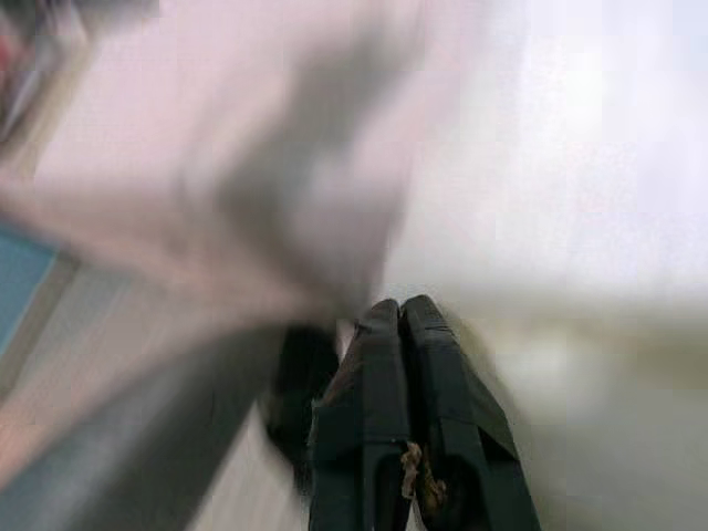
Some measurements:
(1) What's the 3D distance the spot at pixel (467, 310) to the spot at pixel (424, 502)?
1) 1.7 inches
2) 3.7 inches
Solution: 1)
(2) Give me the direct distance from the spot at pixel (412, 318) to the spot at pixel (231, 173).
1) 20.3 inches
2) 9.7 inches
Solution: 2)
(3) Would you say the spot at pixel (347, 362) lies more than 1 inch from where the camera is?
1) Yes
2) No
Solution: 1)
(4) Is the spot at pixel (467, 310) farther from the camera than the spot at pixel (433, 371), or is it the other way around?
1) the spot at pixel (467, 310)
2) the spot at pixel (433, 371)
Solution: 1)
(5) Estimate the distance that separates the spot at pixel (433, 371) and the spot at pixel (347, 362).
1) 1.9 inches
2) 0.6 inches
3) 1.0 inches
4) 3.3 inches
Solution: 2)
